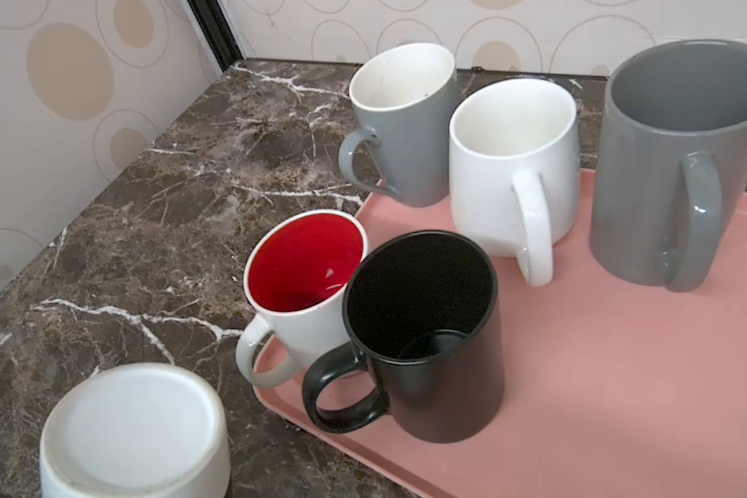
If you extend the line from the black mug at (421, 295) through the tall grey mug at (697, 96) beyond the tall grey mug at (697, 96), does it keep heading left or right horizontally?
=> right
If the left and right halves of the photo were swapped, would the tall grey mug at (697, 96) end up in the right half?
=> no
